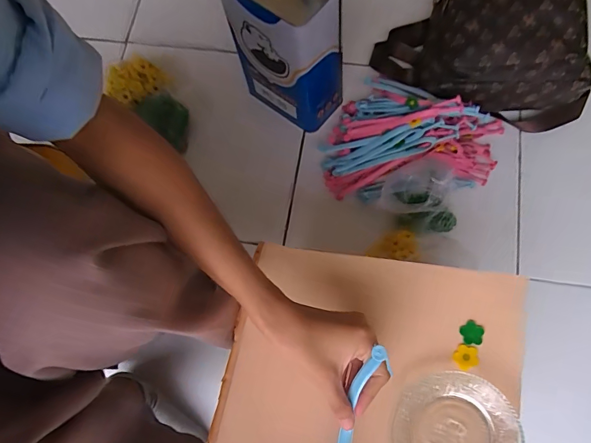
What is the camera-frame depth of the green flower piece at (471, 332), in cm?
39.2
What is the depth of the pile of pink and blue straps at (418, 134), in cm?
66.8
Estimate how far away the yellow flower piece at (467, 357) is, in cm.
39.1
